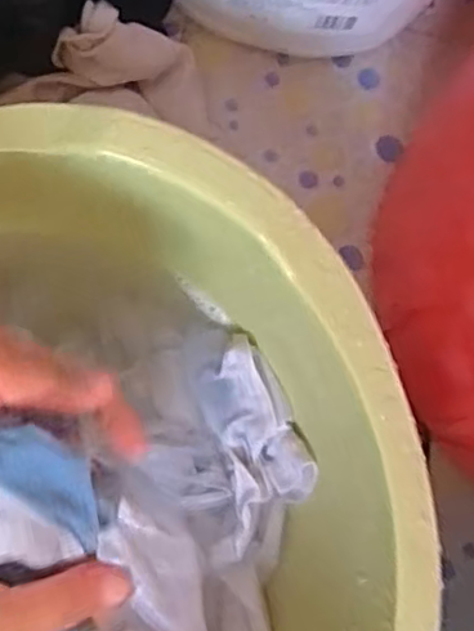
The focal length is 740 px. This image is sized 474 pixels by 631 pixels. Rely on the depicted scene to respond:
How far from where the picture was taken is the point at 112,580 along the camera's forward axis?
332 mm

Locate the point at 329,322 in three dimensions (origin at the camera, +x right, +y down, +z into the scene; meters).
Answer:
(0.044, 0.001, 0.383)

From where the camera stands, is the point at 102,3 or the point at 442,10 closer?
the point at 102,3

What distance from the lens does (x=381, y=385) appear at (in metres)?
0.380

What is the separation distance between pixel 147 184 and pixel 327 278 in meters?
0.102

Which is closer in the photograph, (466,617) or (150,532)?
(150,532)

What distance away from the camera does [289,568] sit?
53.6 centimetres

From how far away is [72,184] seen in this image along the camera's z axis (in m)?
0.399

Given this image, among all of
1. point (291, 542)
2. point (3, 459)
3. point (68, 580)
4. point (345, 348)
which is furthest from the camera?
point (291, 542)

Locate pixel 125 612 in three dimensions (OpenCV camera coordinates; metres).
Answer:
(-0.065, 0.160, 0.451)

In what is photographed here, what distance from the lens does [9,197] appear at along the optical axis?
0.407m

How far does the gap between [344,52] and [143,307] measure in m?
0.260

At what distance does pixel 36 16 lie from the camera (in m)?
0.451

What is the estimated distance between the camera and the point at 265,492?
0.462 m

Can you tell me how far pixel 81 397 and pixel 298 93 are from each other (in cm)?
35.0

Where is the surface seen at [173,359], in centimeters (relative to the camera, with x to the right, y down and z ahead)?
(-4.1, 2.6, 47.9)

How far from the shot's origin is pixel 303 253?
380mm

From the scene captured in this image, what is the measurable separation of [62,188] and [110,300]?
94mm

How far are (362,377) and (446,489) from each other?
0.214 meters

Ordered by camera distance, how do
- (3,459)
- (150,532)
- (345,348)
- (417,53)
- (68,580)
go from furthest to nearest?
(417,53)
(150,532)
(345,348)
(68,580)
(3,459)

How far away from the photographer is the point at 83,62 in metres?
0.496

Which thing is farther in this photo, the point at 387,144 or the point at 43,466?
the point at 387,144

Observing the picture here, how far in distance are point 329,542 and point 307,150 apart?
266 millimetres
